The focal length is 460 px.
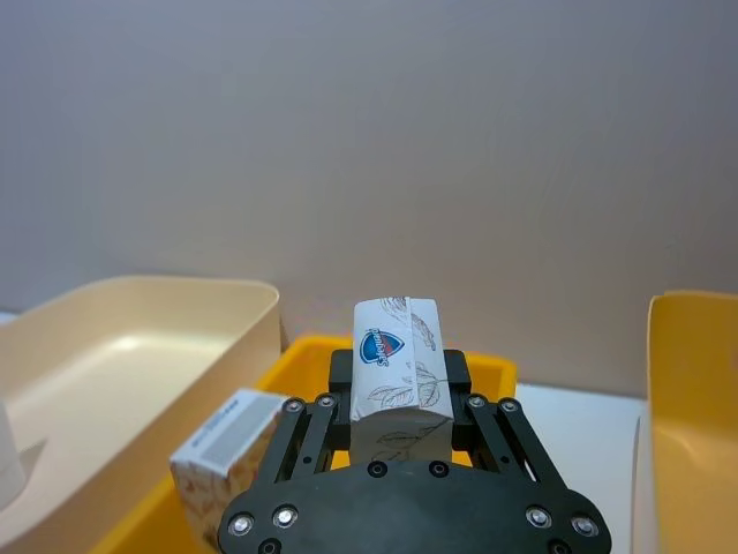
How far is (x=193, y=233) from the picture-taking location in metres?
0.502

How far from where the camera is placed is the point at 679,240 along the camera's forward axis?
35.0 cm

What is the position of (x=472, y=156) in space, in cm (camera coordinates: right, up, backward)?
(8.4, 10.0, -37.7)

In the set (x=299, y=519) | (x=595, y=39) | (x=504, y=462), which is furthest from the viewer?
(x=595, y=39)

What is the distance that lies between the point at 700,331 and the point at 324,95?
35.0 cm

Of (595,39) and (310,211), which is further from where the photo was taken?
(310,211)

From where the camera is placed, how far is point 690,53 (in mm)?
308

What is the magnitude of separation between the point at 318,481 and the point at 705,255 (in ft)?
1.195

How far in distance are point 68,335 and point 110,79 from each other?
0.904 feet

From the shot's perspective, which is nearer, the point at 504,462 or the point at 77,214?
the point at 504,462

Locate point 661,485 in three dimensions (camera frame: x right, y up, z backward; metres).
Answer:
(0.202, -0.145, -0.312)

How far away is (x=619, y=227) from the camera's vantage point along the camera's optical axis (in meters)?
0.361

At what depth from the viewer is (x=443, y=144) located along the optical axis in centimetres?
38.1

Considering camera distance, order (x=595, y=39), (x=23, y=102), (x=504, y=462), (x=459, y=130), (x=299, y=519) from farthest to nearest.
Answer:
(x=23, y=102), (x=459, y=130), (x=595, y=39), (x=504, y=462), (x=299, y=519)

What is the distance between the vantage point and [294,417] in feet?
0.477

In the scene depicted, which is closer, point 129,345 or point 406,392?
point 406,392

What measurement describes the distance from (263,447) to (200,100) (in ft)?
1.145

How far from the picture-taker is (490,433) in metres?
0.140

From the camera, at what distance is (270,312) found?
1.407 ft

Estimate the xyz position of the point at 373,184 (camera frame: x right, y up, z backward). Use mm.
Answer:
(2, 84, -413)

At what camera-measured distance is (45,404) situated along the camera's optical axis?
0.436m

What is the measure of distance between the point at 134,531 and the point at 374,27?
14.83 inches

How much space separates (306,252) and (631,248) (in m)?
0.294
